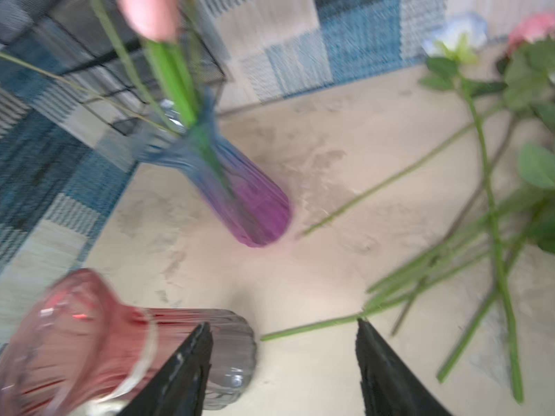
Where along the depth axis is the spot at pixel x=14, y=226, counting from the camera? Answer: Somewhere near 55.1 cm.
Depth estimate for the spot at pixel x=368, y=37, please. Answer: That's 44.7 cm.
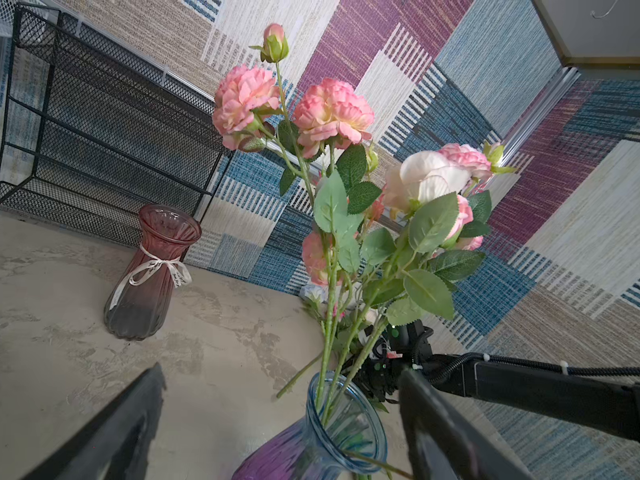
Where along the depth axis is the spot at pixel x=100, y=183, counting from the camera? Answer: Somewhere near 51.6 cm.
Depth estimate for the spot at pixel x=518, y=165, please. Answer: That's 91.1 cm.
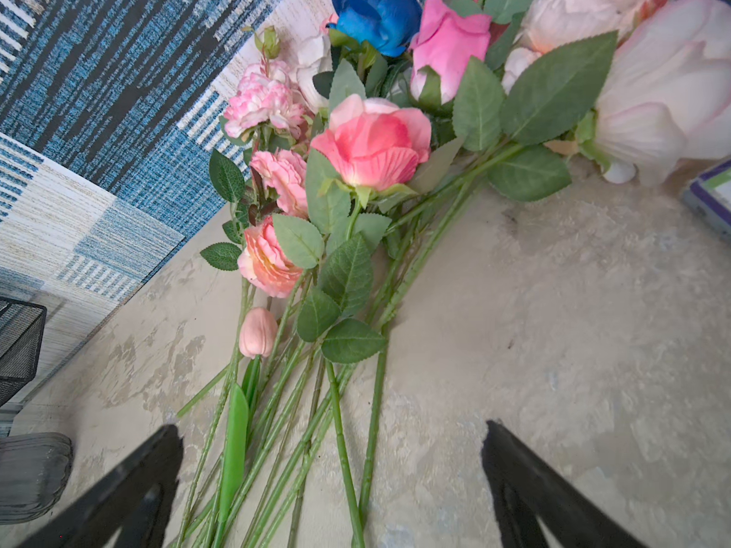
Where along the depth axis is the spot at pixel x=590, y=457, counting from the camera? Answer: Somewhere near 16.9 cm.
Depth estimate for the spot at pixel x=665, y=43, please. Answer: That's 16.1 cm.
